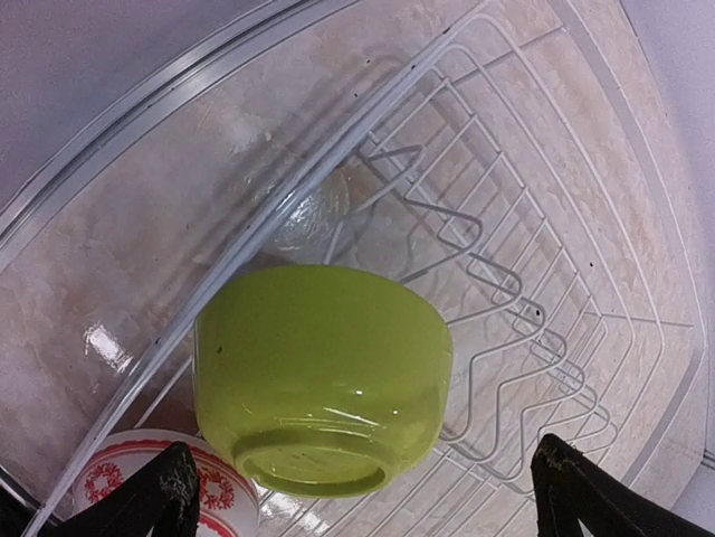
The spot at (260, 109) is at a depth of 20 centimetres.
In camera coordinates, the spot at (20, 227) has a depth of 16 centimetres.
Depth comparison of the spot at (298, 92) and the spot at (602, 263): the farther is the spot at (602, 263).
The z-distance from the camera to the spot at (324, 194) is 22 centimetres.
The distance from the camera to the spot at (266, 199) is 21 centimetres.
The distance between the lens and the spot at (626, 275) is 34 centimetres.
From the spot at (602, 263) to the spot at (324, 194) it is 27 centimetres.
